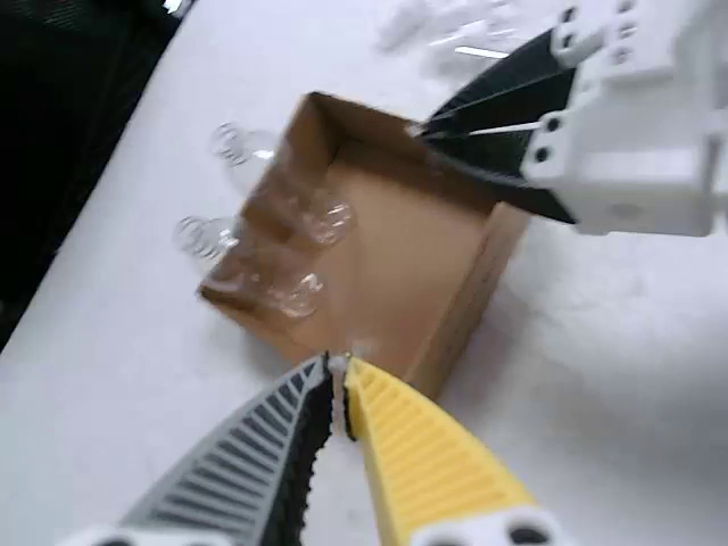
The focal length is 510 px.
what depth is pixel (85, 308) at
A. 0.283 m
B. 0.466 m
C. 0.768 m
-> B
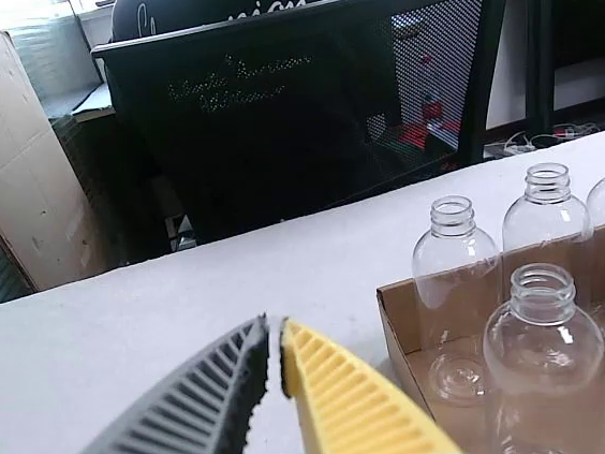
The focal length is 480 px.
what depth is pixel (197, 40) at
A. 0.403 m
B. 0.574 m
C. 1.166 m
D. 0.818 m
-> B
